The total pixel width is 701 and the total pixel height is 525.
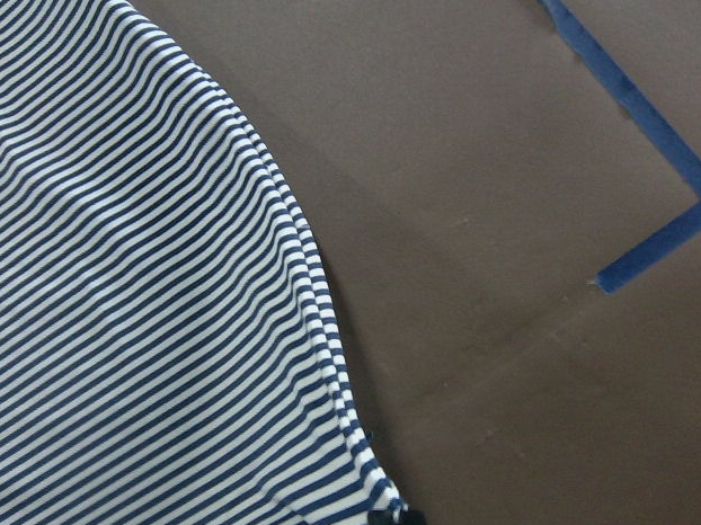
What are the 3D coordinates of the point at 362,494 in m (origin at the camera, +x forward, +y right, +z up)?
(0.175, 0.004, -0.078)

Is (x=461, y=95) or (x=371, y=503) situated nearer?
(x=371, y=503)

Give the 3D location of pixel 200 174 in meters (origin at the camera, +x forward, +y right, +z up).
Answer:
(0.236, -0.068, 0.040)

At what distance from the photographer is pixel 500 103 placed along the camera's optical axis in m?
0.23

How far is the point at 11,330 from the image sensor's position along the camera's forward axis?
0.25 meters

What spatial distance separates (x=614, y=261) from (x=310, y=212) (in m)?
0.14

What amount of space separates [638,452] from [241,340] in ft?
0.56

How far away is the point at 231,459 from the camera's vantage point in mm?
213

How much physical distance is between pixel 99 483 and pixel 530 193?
0.23 metres

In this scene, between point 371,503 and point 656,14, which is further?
point 656,14

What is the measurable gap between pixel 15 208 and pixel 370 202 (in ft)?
0.57

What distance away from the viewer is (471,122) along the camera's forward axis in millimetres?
236

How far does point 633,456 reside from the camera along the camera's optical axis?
0.698 feet

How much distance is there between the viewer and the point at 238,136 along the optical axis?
22.6 centimetres

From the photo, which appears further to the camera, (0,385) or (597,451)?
(0,385)

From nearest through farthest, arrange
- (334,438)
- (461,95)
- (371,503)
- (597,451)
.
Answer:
(371,503), (334,438), (597,451), (461,95)

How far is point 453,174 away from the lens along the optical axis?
0.771ft

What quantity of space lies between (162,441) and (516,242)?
17.5 centimetres

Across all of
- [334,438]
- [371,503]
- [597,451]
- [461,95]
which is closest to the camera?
[371,503]

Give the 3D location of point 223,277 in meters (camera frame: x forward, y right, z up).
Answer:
(0.229, -0.056, -0.007)

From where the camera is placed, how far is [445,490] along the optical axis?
0.733 ft

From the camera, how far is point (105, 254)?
0.24 m

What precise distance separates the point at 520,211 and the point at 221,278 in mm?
134
